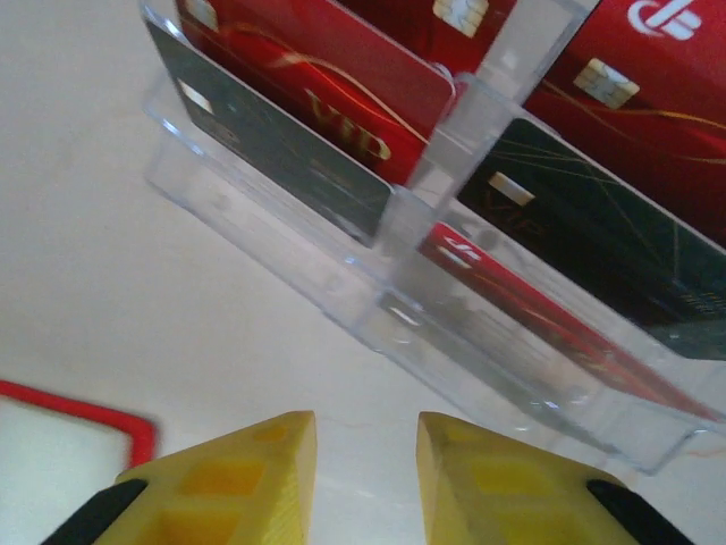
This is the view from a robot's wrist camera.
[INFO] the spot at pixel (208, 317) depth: 20.3 centimetres
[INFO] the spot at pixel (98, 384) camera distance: 21.2 centimetres
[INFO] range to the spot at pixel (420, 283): 18.9 centimetres
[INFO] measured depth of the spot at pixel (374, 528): 19.9 centimetres
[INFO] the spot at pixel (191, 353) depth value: 20.5 centimetres
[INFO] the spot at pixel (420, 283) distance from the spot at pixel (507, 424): 7.0 centimetres
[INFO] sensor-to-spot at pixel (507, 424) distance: 18.8 centimetres
